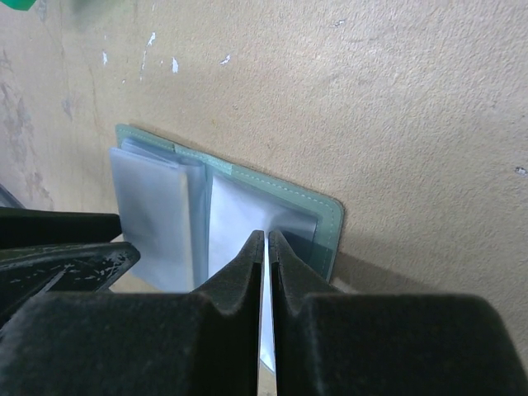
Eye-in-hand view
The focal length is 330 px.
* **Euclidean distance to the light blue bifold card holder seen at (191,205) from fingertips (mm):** 46
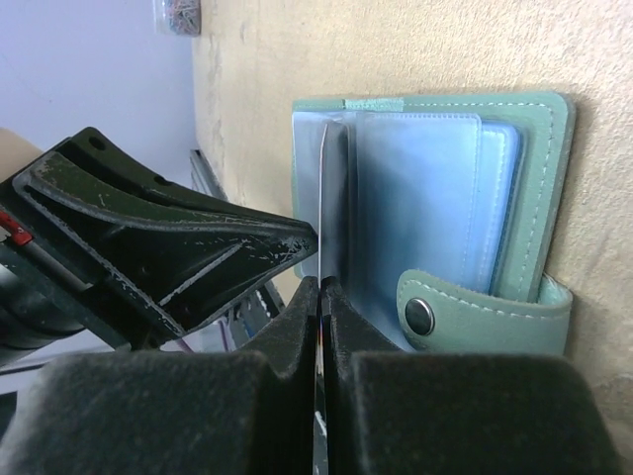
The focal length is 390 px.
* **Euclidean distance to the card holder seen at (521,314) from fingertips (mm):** 80
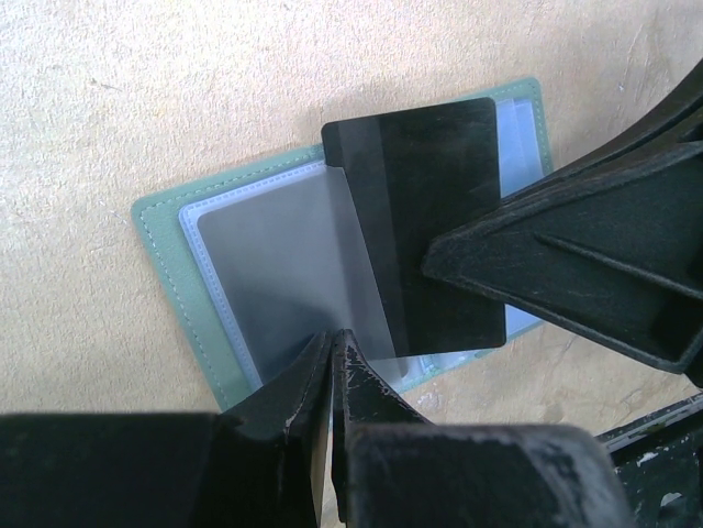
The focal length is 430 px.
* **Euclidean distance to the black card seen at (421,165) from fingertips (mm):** 66
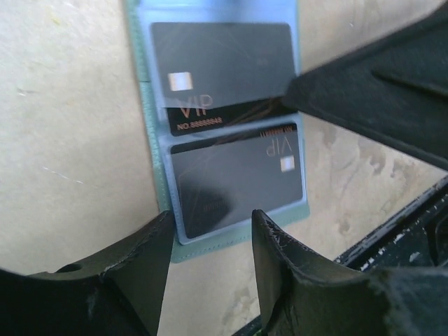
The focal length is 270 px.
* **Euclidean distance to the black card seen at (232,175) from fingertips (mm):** 28
